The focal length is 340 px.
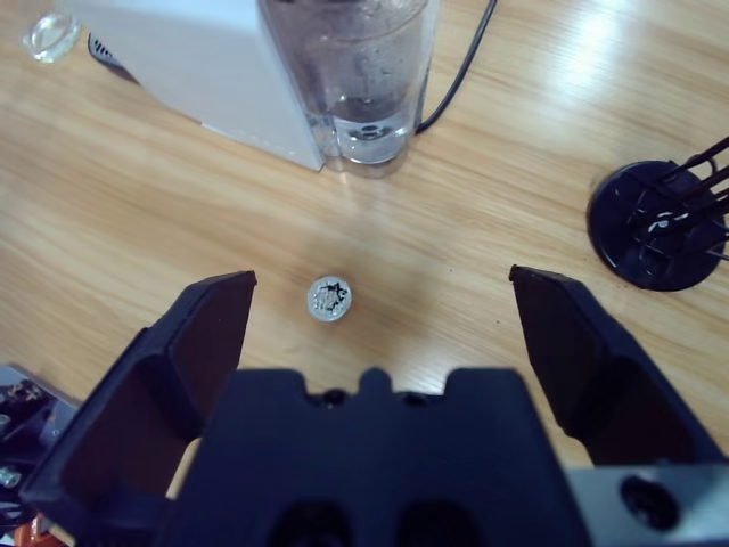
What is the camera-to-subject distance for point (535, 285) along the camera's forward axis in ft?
0.343

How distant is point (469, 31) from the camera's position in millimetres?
315

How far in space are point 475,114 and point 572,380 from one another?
0.942 feet

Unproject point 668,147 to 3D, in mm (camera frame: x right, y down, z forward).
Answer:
(257, -124, 289)

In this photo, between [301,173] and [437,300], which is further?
[301,173]

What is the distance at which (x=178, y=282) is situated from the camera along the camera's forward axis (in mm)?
295

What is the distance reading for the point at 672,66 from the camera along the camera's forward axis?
0.983ft

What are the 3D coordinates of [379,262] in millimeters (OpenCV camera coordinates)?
(5, -23, 289)

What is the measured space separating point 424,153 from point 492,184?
66mm

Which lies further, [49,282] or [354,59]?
[49,282]

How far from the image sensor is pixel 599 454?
7.9 centimetres

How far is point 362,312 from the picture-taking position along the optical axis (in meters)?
0.284

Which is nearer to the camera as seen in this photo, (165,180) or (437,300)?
(437,300)

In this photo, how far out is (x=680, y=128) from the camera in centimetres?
29.1

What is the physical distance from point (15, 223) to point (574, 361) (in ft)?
1.514

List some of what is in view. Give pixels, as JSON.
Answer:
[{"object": "black cable", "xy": [467, 62]}]

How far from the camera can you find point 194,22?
0.174 metres

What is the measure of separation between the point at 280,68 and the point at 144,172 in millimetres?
204
